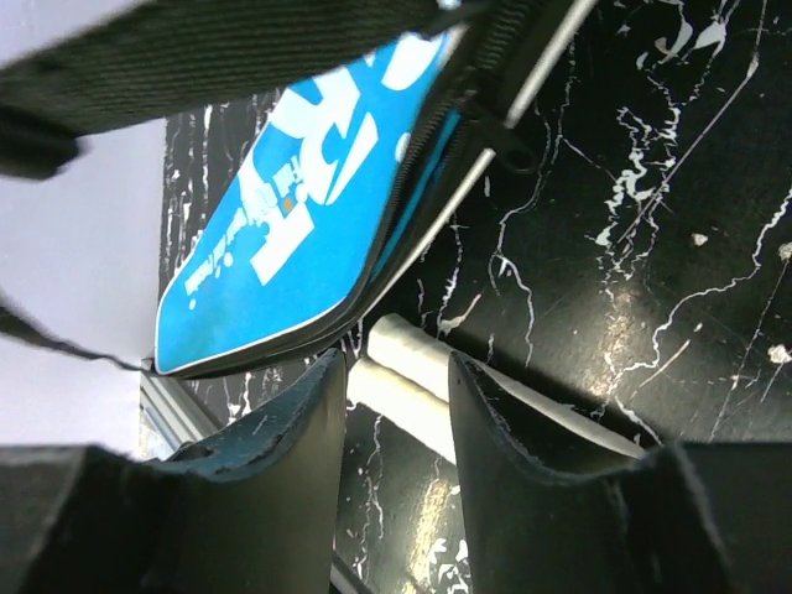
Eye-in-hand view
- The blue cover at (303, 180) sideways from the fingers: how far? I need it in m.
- Maybe 0.066 m to the left.
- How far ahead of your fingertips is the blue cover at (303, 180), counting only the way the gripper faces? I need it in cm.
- The blue cover at (303, 180) is 20.4 cm ahead.
